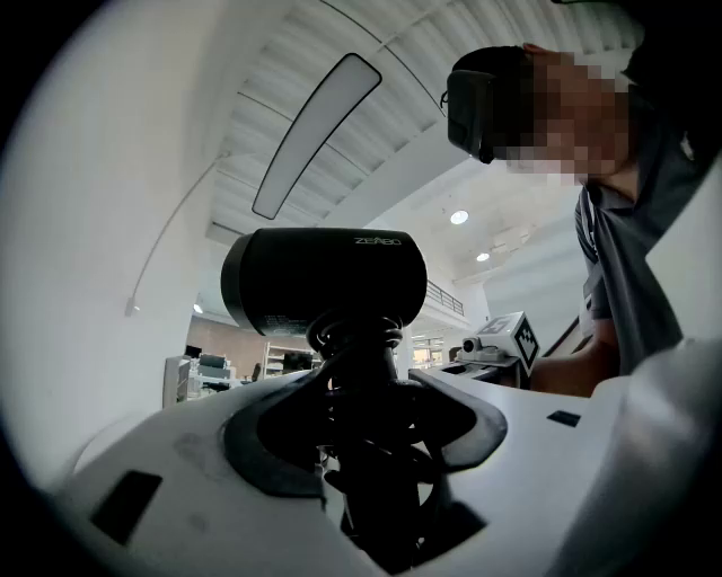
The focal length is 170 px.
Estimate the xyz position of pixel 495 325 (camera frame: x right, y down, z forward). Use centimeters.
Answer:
(23.3, 6.4, 25.1)

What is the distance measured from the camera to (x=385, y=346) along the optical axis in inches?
3.97

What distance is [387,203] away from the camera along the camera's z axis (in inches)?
61.51

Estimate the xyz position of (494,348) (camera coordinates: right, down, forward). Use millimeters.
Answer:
(200, 91, 213)

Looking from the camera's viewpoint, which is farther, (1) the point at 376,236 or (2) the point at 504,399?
(1) the point at 376,236

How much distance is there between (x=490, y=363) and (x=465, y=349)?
0.055 metres

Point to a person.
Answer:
[627, 248]

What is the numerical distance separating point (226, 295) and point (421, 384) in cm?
14.3

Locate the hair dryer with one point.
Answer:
(326, 280)

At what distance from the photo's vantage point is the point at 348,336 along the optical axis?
0.101 metres

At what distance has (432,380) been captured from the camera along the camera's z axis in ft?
0.293

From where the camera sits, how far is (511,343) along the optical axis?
0.613 ft

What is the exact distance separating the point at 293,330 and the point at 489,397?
12.1cm

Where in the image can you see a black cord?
(319, 334)

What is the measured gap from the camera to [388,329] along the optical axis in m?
0.104

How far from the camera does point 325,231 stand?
112mm

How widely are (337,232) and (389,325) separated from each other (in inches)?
2.78

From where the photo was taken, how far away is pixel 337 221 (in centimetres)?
181.0

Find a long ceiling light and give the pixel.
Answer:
(316, 135)
